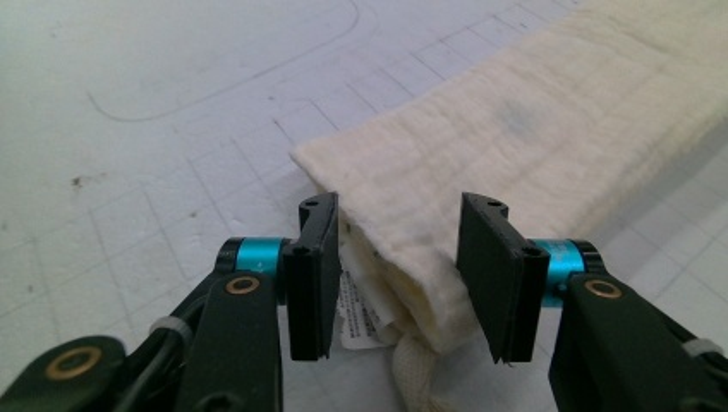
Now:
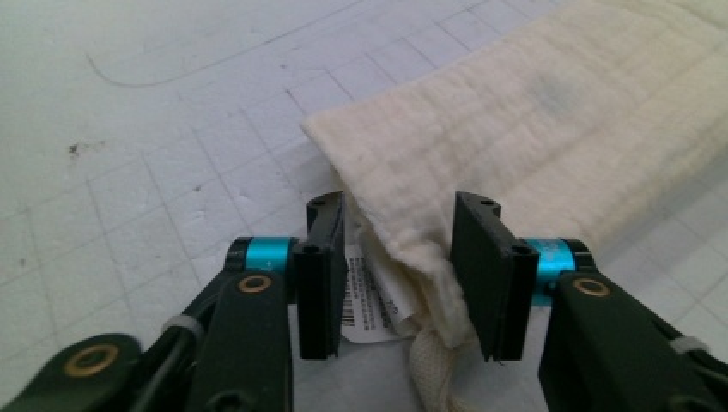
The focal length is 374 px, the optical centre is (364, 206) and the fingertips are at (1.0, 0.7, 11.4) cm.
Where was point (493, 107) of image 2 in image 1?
[466, 133]
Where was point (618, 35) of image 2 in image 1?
[573, 62]
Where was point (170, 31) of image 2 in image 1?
[165, 68]
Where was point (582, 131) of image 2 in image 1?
[548, 149]
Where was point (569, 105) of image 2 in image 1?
[533, 128]
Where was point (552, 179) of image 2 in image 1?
[527, 192]
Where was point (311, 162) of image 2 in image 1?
[299, 187]
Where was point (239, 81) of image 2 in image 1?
[230, 113]
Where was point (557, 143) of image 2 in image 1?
[526, 162]
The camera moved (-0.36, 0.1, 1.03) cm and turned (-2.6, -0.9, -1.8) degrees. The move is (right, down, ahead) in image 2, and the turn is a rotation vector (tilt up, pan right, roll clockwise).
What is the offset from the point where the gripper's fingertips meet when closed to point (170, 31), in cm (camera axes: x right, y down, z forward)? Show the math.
In image 1: (165, 68)
Lens distortion: small, but the point shifts too little to triangulate reliably
Estimated depth ≈ 17.0 cm
Right of the camera = (x − centre x) × depth / focal length = (170 − 364) × 17.0 / 374 = -8.8 cm
Down from the camera = (y − centre y) × depth / focal length = (31 − 206) × 17.0 / 374 = -8.0 cm
From the fingertips = (right, down, depth) − fingertips = (-8.8, -8.0, 17.0) − (1.0, 0.7, 11.4) = (-9.8, -8.7, 5.6) cm
Is that point where the fingertips would close? no
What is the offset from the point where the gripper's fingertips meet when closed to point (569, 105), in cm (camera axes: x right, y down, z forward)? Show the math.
In image 1: (533, 128)
Lens distortion: small
Without the rotation = (533, 128) rotated by (2.6, 0.9, 1.8) degrees = (545, 115)
Parallax in x = 545 − 569 = -24 px
Pixels from centre = 545 − 364 = 181 px
Depth = (focal length × move right − pixels from centre × move ahead) / parallax = (374 × (-0.36) − 181 × 1.03) / (-24) = (-134.64 − 186.43) / (-24) = -321.07 / (-24) = 13.4 cm
Right of the camera = (x − centre x) × depth / focal length = (569 − 364) × 13.4 / 374 = 7.3 cm
Down from the camera = (y − centre y) × depth / focal length = (105 − 206) × 13.4 / 374 = -3.6 cm
From the fingertips = (right, down, depth) − fingertips = (7.3, -3.6, 13.4) − (1.0, 0.7, 11.4) = (6.3, -4.3, 2.0) cm
Is that point where the fingertips would close? no
